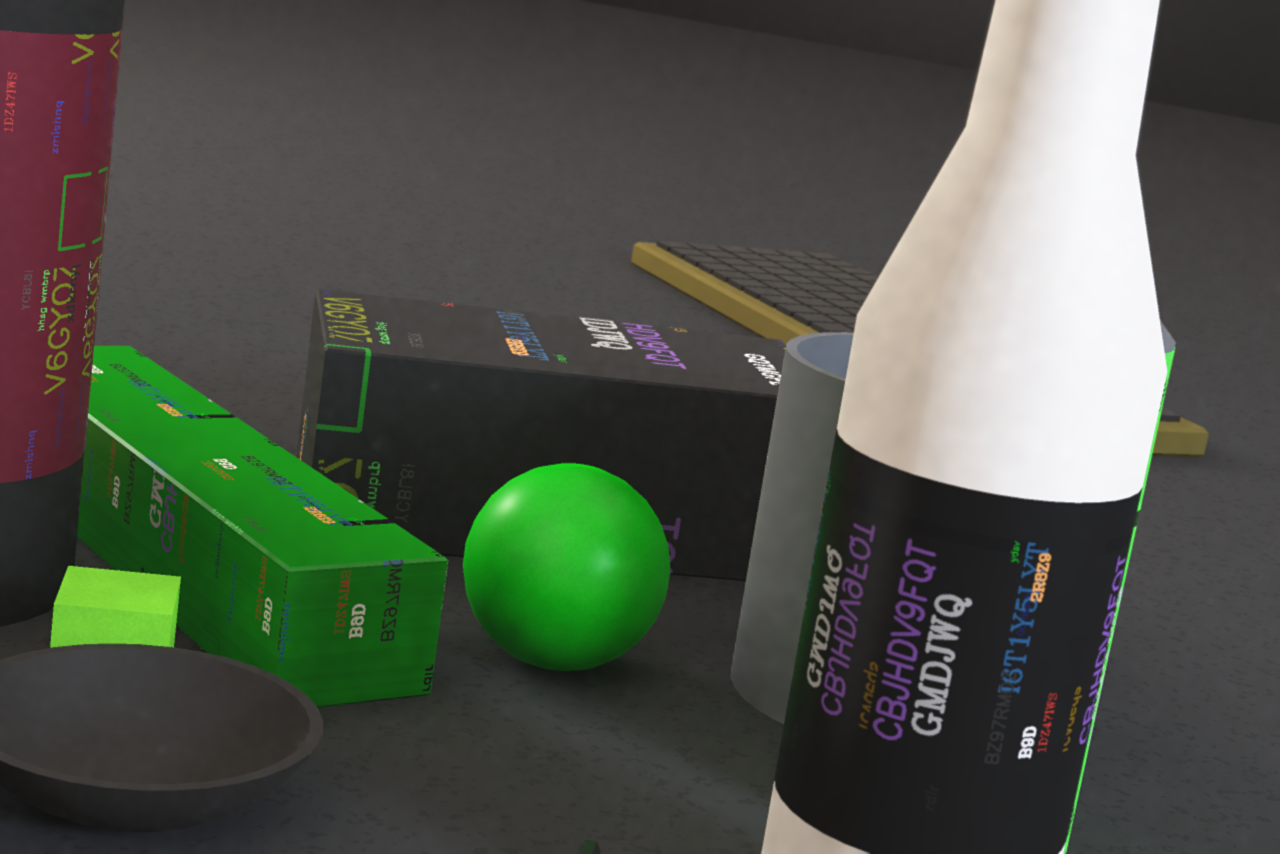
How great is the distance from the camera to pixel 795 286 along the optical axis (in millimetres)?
1148

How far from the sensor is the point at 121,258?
1.037 m

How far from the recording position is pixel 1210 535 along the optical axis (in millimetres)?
840

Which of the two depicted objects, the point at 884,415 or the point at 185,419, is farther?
the point at 185,419

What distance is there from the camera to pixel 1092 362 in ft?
1.283

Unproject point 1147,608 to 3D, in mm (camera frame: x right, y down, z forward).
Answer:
(173, 62, 734)

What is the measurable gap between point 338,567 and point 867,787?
174 millimetres

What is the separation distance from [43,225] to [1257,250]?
1.337 metres

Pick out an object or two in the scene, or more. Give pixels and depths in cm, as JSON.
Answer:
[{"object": "box", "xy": [254, 541], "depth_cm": 54.4}]

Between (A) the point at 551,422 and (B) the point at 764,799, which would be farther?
(A) the point at 551,422

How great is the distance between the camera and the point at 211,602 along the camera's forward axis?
565mm

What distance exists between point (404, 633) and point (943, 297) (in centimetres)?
21.0

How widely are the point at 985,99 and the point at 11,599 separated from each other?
0.302 meters

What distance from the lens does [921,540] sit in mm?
400

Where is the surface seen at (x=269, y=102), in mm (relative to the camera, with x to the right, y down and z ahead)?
(-289, -253, 1686)

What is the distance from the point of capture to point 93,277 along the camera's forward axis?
569mm

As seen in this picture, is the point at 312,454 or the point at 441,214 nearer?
the point at 312,454

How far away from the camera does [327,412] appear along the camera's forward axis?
0.657 meters
